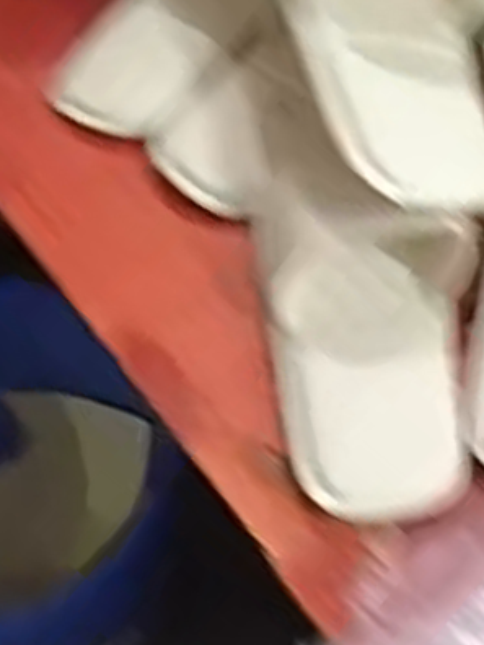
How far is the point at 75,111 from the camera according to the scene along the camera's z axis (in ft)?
2.20

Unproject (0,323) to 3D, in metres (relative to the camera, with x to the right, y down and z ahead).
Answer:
(-0.205, 0.001, 0.981)

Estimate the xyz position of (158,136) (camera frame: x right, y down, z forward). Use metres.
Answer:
(-0.047, -0.104, 0.654)

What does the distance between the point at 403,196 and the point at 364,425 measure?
0.361 ft

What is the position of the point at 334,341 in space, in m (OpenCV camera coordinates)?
(0.046, 0.009, 0.563)

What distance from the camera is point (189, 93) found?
66.2cm

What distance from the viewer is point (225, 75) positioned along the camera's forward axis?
2.203 feet

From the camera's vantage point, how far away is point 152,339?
0.59 metres

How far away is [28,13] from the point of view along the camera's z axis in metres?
0.72

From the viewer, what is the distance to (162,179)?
64.3 centimetres

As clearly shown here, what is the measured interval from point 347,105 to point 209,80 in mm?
129

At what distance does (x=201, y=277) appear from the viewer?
0.61m

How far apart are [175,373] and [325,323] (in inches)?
3.19

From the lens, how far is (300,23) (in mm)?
590

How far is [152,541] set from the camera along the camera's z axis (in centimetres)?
89.5

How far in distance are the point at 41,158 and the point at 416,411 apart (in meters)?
0.27

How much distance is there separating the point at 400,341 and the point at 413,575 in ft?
0.40
